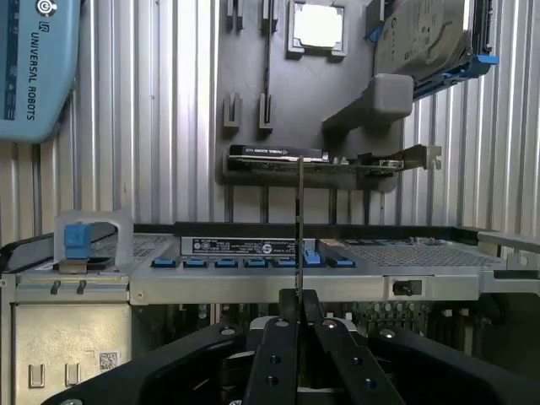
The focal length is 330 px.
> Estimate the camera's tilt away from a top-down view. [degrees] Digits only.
7
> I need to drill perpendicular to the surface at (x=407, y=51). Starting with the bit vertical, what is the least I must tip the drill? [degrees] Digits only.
89
